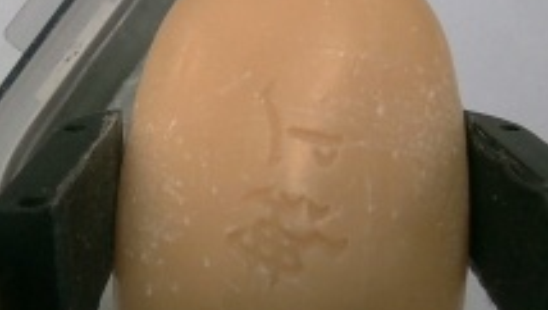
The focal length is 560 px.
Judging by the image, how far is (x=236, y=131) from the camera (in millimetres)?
83

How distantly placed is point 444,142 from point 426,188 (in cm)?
1.0

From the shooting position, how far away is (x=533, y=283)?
8.1 centimetres

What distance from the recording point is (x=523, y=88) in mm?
190

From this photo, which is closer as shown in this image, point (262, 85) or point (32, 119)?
point (262, 85)

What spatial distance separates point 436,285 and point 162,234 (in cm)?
4.2

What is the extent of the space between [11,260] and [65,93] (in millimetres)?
88

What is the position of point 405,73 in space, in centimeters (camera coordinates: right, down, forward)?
(2.1, -1.3, 9.1)

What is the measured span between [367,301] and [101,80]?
108 millimetres

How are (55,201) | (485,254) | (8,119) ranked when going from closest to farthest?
1. (55,201)
2. (485,254)
3. (8,119)

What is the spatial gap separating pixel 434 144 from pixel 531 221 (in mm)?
18

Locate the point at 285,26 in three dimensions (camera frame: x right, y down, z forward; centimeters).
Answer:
(0.2, -2.0, 9.0)

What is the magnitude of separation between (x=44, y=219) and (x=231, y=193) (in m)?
0.03

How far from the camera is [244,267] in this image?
0.08 meters

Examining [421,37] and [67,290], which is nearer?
[67,290]

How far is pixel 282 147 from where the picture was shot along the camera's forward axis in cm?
8.1

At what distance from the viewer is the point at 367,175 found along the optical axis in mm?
82

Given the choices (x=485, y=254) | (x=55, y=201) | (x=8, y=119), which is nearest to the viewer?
(x=55, y=201)

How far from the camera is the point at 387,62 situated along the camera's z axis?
9.0 cm

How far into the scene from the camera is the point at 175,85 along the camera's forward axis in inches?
3.55

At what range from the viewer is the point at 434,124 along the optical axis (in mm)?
91

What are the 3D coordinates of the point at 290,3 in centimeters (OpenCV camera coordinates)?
(0.3, -2.5, 9.2)
